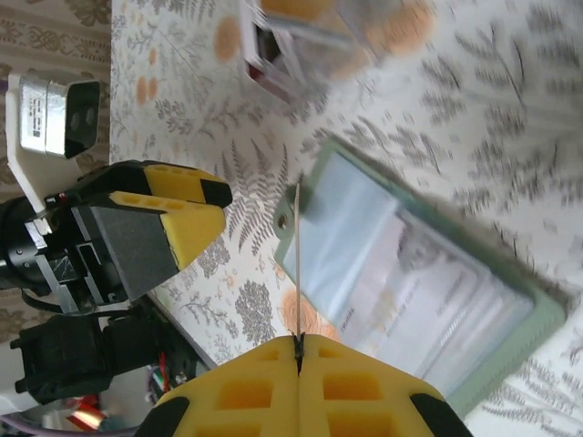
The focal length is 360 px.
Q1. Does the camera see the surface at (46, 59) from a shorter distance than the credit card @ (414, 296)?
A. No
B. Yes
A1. A. No

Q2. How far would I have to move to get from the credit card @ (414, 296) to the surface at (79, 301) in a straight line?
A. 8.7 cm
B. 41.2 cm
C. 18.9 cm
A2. C. 18.9 cm

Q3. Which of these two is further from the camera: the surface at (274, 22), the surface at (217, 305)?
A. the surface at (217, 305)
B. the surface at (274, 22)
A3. A. the surface at (217, 305)

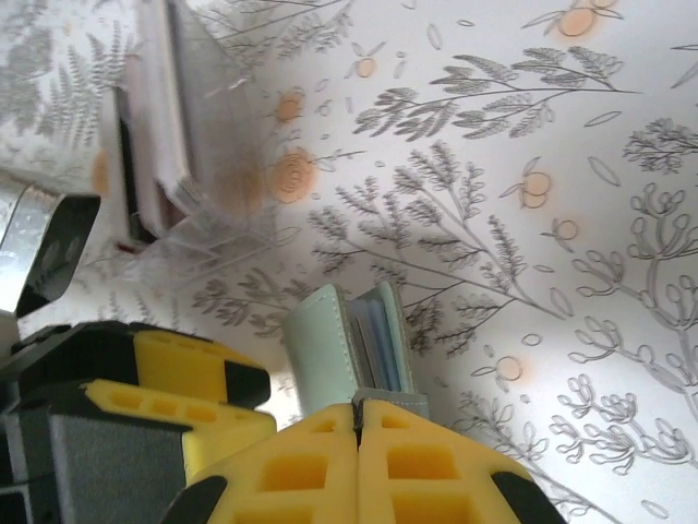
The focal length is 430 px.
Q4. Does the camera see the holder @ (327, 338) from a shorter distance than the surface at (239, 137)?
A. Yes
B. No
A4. A. Yes

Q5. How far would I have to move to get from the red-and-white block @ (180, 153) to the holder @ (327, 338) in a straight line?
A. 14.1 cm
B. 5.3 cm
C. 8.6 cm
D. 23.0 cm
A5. C. 8.6 cm

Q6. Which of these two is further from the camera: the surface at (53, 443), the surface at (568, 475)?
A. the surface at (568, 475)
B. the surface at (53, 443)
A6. A. the surface at (568, 475)

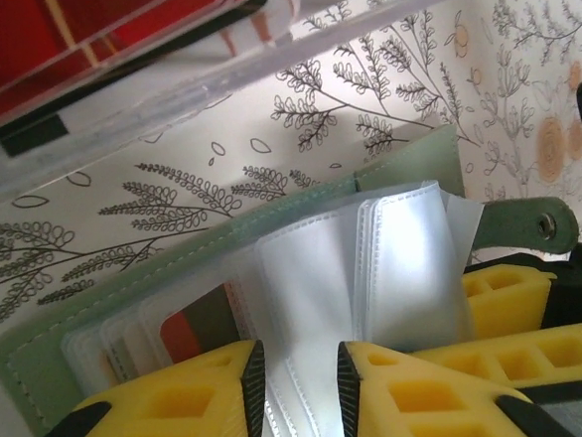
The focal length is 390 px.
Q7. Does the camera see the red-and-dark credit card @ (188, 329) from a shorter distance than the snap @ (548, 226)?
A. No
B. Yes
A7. B. Yes

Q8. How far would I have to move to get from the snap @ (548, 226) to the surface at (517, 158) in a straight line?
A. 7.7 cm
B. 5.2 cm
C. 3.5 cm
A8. A. 7.7 cm

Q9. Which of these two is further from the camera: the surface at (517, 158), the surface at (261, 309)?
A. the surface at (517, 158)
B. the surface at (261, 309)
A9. A. the surface at (517, 158)

